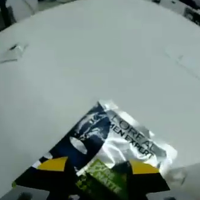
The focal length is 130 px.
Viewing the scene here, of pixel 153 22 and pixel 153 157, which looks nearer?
pixel 153 157

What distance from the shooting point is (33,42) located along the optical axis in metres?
0.237

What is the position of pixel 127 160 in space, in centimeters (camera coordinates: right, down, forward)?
(2.9, 6.4, 12.2)

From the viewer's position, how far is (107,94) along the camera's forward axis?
17.1cm

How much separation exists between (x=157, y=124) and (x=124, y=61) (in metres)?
0.120

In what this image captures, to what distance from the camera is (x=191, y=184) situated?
106 mm

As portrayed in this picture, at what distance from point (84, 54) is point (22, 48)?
14.5 cm

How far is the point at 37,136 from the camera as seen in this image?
13.3 centimetres

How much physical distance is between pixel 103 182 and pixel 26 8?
201.7 centimetres

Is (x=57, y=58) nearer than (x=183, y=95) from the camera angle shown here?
No

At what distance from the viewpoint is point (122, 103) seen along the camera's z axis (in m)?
0.165

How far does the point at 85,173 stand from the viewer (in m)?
0.111

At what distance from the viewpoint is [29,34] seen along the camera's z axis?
26.0 cm

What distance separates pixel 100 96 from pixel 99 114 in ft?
0.091

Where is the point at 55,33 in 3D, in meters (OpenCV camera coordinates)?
(-0.103, -0.155, 0.257)

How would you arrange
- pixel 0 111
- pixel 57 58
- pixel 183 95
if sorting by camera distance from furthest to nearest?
1. pixel 57 58
2. pixel 183 95
3. pixel 0 111

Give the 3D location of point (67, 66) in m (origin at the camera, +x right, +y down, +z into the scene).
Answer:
(-0.051, -0.053, 0.196)

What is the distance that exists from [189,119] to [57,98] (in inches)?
7.73

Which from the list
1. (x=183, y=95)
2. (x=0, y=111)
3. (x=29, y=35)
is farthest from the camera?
(x=29, y=35)

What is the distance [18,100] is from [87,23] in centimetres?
25.4

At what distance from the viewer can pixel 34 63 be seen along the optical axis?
19.9 cm

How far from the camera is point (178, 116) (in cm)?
16.0

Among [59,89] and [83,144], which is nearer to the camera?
[83,144]
